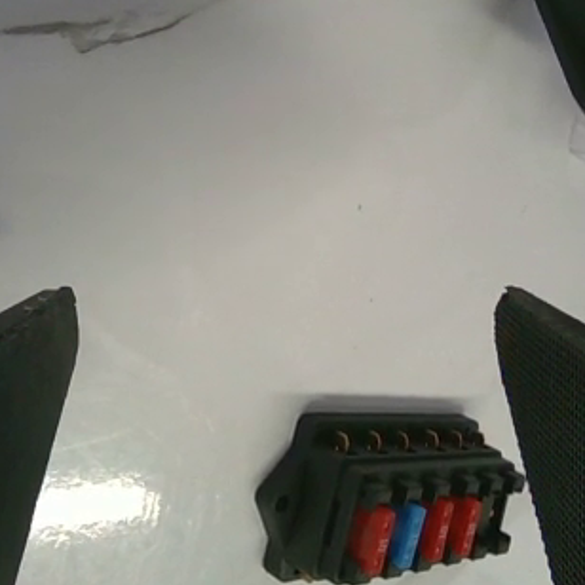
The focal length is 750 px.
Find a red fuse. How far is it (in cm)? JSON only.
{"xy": [468, 508], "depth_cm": 24.6}
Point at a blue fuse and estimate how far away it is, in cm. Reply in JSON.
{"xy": [409, 519], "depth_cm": 22.5}
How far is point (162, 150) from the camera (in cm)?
19.2
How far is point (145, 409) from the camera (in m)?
0.20
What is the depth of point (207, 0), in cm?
19.4
